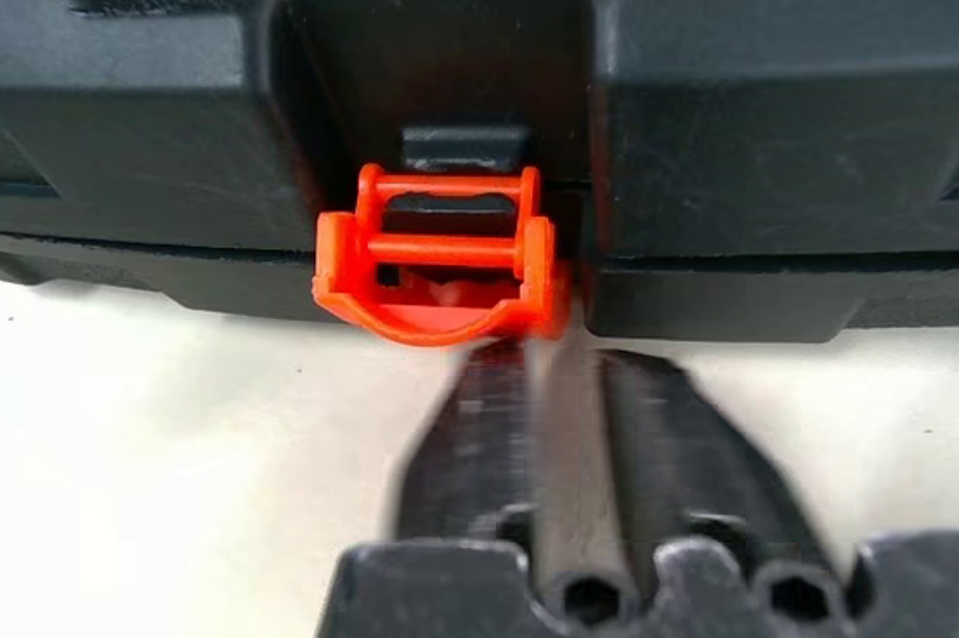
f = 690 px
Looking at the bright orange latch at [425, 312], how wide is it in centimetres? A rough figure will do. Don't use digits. three centimetres
